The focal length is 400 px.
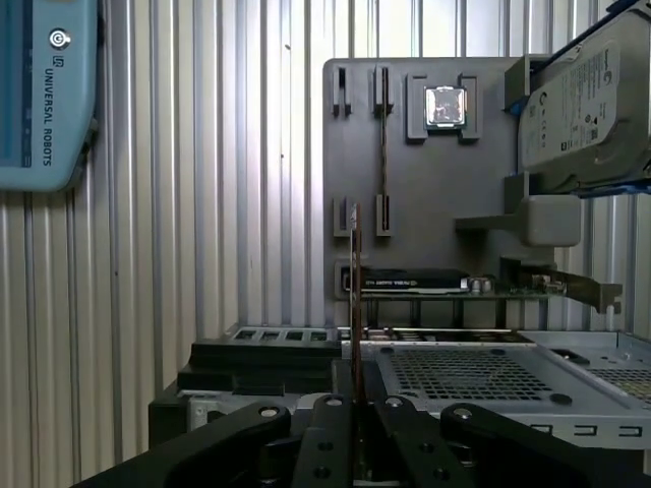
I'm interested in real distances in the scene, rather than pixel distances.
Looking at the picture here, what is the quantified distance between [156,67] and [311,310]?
0.853ft

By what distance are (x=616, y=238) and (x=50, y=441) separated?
1.845 ft

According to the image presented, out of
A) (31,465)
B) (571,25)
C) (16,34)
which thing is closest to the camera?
(16,34)

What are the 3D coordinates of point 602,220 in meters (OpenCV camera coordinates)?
(0.252, -0.026, 0.363)

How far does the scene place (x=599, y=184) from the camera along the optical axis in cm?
25.2

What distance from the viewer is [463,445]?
0.10 meters

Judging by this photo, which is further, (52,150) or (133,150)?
(133,150)

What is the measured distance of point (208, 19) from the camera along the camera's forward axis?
14.04 inches

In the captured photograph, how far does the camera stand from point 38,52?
1.058 ft

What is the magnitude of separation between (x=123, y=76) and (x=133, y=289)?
0.631ft

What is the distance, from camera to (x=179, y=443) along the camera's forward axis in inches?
3.58

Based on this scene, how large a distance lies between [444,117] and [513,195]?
88 mm

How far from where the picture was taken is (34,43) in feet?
1.06

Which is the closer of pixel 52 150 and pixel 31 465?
pixel 52 150

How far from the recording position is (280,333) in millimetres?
336

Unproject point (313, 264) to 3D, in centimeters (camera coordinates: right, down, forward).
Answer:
(-1.1, 1.5, 36.5)

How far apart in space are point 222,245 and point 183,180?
0.224 feet

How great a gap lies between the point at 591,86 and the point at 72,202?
42.2cm

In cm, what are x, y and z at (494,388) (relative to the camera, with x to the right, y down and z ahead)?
(9.6, 8.0, 22.7)

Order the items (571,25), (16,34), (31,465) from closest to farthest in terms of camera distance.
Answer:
(16,34) → (571,25) → (31,465)

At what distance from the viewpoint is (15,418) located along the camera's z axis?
1.237 feet

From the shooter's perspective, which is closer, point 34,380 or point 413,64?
point 413,64

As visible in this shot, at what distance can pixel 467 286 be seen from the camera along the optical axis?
28.9 cm
